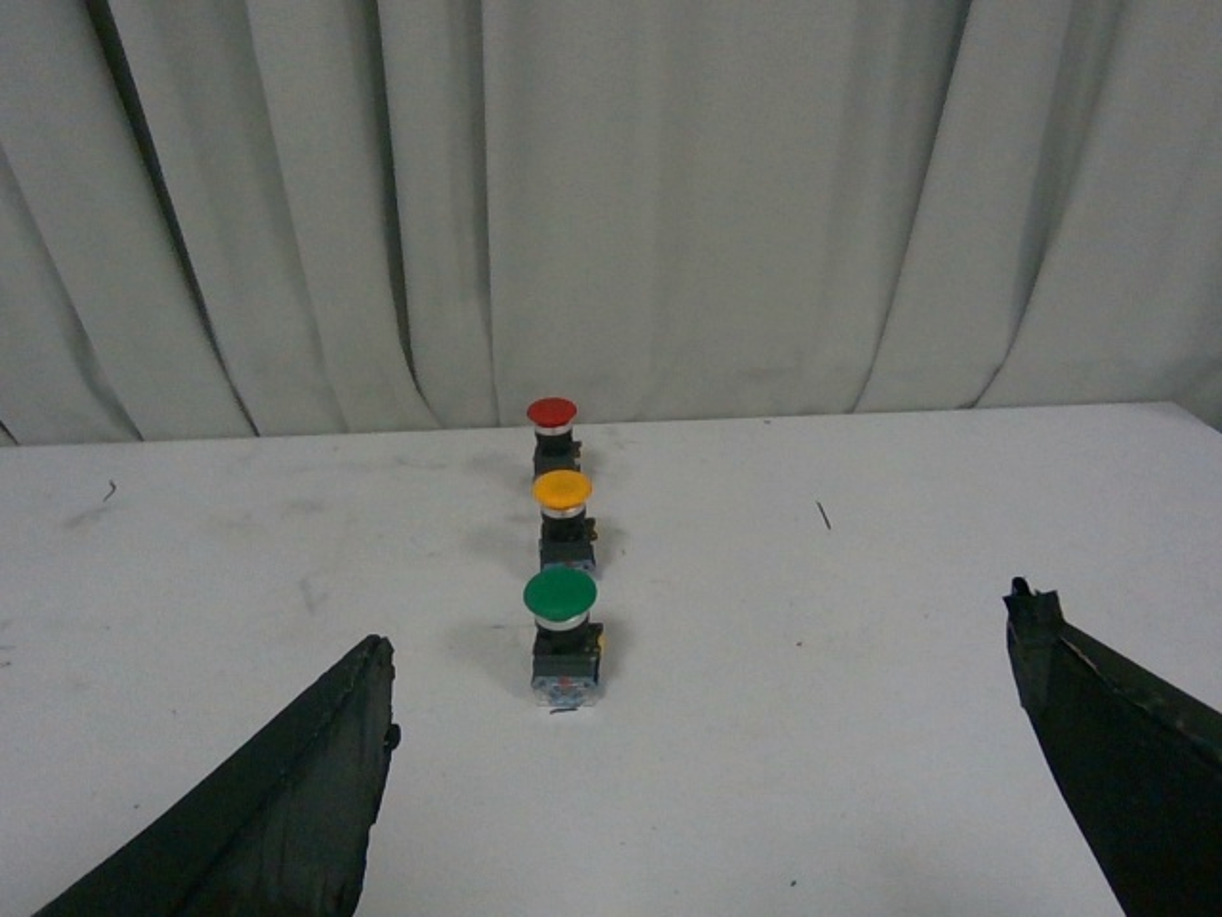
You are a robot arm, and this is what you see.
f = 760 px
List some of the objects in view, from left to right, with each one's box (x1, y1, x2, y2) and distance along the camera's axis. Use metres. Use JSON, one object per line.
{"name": "gray curtain", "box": [0, 0, 1222, 443], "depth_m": 0.584}
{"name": "green push button", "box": [523, 567, 598, 630], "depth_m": 0.392}
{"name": "red push button", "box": [527, 397, 577, 428], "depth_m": 0.582}
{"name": "yellow push button", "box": [533, 470, 592, 512], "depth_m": 0.485}

